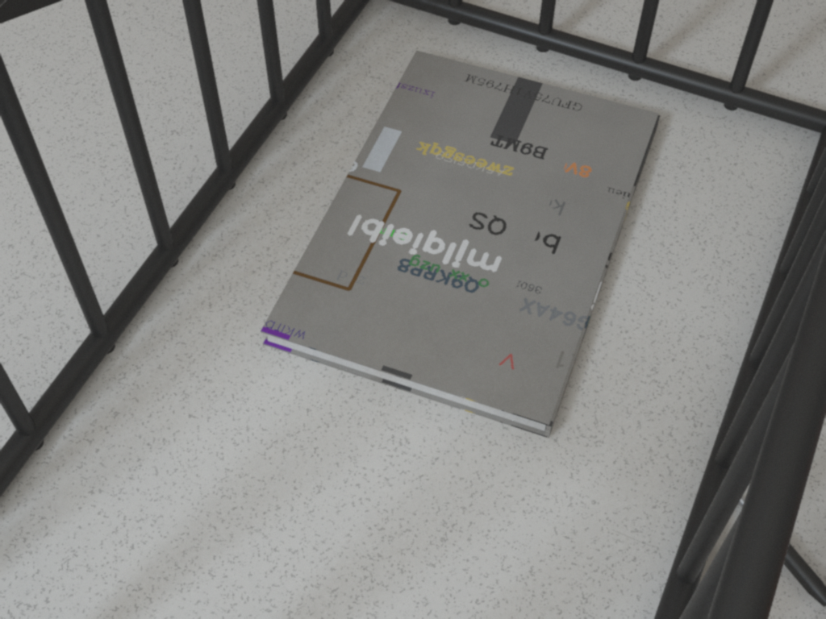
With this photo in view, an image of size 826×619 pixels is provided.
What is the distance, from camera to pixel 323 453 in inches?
17.12

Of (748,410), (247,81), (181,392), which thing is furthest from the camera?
(247,81)

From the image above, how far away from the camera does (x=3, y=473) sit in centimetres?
41.7

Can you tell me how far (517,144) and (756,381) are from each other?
0.190 metres

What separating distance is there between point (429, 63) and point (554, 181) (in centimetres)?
9.7

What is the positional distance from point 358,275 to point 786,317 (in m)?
0.192

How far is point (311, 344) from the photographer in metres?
0.452

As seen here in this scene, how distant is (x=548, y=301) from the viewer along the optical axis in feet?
1.526

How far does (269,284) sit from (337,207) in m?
0.047

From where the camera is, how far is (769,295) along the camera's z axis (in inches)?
18.37

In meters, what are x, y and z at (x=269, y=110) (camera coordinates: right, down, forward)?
(-0.069, -0.095, 0.527)

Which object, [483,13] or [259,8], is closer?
[259,8]

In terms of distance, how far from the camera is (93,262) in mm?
489

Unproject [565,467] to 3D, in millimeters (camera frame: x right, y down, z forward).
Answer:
(60, 62, 432)

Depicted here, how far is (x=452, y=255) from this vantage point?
18.86 inches

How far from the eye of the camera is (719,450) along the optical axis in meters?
0.414

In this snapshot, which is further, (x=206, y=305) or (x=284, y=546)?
(x=206, y=305)

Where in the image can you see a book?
(469,241)
